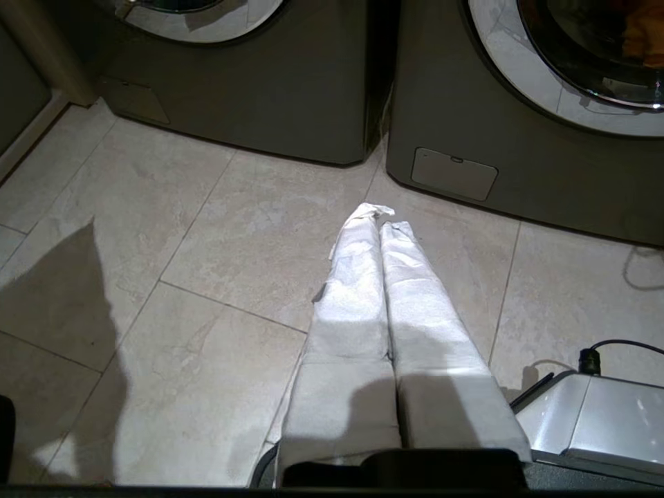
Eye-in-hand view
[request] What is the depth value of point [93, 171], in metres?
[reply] Roughly 1.313 m.
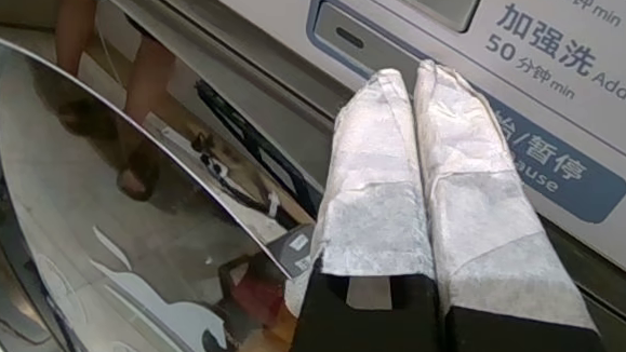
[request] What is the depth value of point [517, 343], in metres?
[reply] Roughly 0.079 m.
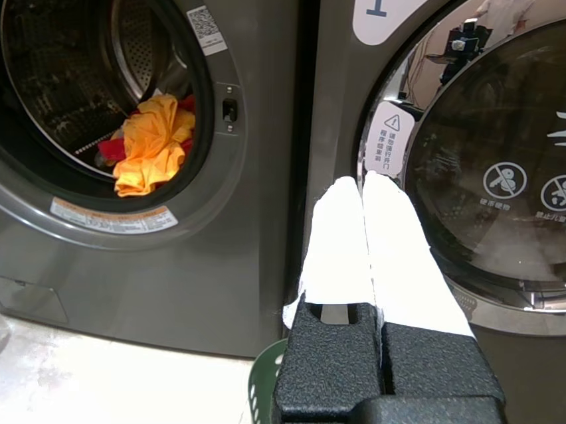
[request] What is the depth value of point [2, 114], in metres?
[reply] Roughly 0.847 m.
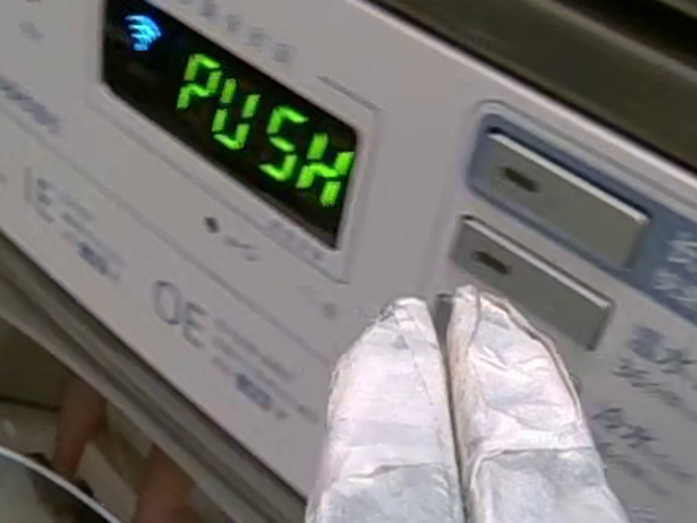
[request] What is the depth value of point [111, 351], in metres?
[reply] Roughly 0.254 m.
